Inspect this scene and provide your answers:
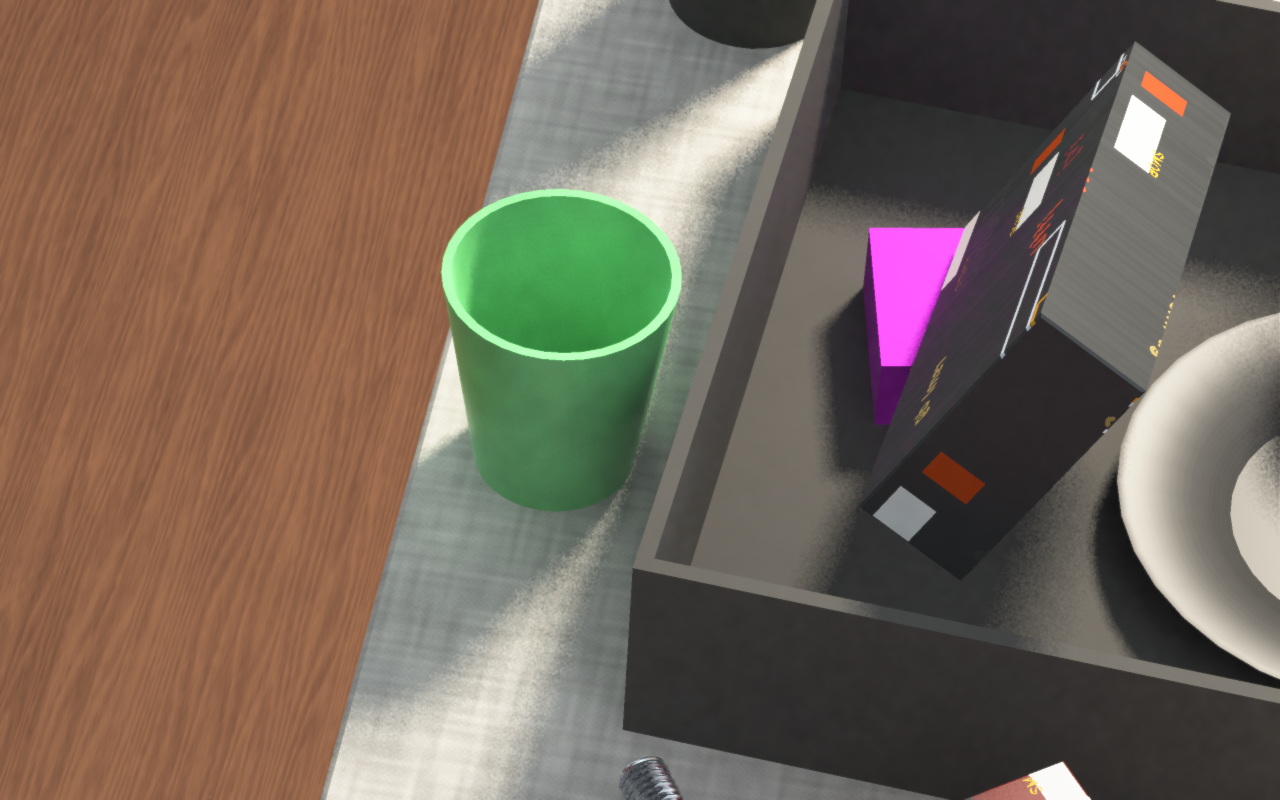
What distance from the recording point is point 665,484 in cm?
148.5

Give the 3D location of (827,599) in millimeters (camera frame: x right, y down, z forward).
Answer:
(55, 58, 1457)

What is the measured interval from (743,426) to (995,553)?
0.309ft

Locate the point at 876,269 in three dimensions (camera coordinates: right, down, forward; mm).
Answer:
(77, -42, 1614)

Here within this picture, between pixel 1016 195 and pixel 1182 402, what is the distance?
0.088 meters

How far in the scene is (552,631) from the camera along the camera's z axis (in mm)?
1542

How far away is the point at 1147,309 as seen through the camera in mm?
1465

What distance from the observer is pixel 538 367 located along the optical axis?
151.4 cm

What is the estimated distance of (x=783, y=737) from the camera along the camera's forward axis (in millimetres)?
1501

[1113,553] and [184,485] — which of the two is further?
[184,485]

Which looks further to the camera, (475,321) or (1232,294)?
(1232,294)

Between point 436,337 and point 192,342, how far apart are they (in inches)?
5.51

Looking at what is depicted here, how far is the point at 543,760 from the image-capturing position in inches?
59.33

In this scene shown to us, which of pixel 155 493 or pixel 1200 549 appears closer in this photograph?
pixel 1200 549

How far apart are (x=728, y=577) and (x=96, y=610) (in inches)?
50.74

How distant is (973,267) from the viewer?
1562 millimetres

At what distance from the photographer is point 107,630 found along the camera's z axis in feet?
8.852

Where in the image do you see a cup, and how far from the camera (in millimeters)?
[558,303], 1585 millimeters
